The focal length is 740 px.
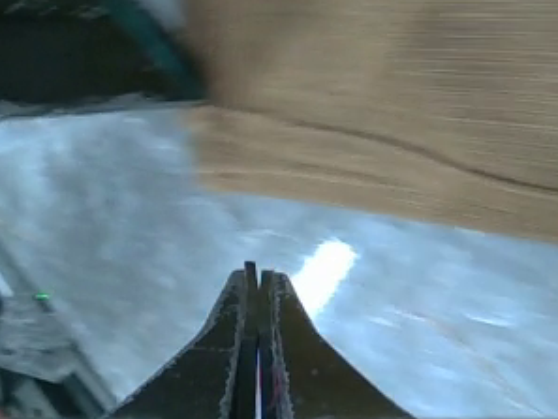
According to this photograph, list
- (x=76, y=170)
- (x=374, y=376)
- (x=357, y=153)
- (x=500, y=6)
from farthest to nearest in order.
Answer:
(x=76, y=170)
(x=374, y=376)
(x=357, y=153)
(x=500, y=6)

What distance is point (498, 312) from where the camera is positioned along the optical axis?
0.191m

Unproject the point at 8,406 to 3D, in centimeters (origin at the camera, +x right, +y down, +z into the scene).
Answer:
(-13.2, 9.6, 35.8)

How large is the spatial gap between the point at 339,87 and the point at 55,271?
179 millimetres

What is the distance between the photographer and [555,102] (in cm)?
16.4

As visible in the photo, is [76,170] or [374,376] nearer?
[374,376]

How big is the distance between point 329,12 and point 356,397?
12.9 cm

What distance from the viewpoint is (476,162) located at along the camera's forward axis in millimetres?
181

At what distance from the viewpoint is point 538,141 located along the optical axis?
0.555 ft

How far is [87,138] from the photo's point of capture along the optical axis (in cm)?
27.7

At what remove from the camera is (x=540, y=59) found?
162 mm

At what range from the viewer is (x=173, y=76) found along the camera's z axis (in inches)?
8.14

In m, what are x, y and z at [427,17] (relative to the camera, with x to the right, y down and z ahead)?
(0.036, -0.046, 0.175)

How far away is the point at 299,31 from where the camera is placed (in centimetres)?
19.9

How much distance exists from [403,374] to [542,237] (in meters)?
0.064

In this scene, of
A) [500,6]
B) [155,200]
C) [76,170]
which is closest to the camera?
[500,6]

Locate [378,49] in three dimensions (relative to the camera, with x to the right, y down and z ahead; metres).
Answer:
(0.025, -0.041, 0.186)

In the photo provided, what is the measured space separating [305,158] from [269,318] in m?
0.102

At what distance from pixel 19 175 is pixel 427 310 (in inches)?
7.65

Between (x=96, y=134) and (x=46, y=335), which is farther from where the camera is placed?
(x=46, y=335)

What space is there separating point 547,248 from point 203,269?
123mm

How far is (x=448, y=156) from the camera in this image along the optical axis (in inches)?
7.28

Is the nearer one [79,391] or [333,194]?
[333,194]
